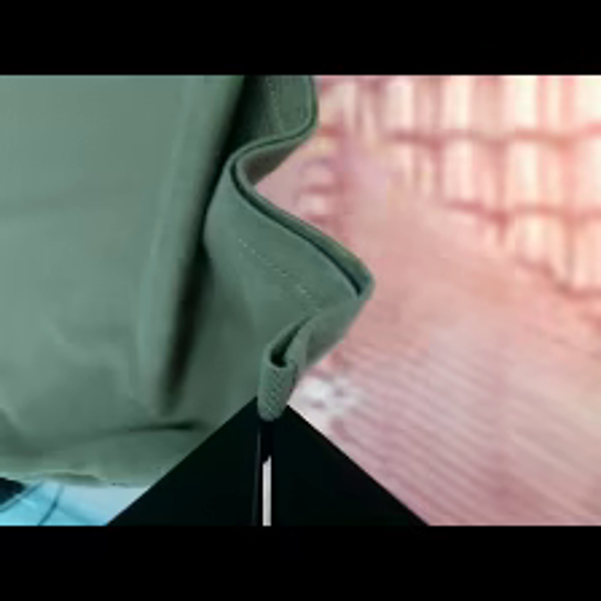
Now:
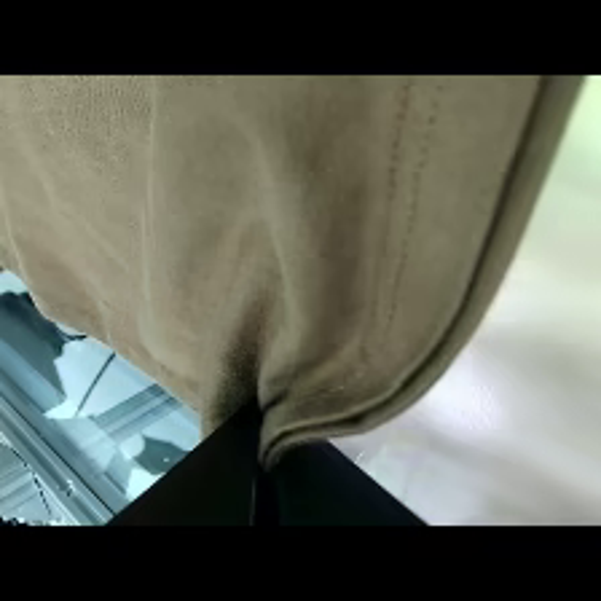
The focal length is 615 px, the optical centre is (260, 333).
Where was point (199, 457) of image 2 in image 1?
on the gripper
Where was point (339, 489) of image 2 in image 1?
on the gripper
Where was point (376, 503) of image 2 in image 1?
on the gripper
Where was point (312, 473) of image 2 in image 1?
on the gripper
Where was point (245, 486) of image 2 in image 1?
on the gripper
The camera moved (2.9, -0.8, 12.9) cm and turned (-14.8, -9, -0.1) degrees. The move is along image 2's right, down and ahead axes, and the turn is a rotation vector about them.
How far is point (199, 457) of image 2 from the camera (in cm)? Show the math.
Match in image 1: it moves with the camera, so can't triangulate
Depth by eye ≈ 12.4 cm
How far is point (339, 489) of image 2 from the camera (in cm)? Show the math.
Match in image 1: it moves with the camera, so can't triangulate
Depth by eye ≈ 11.2 cm
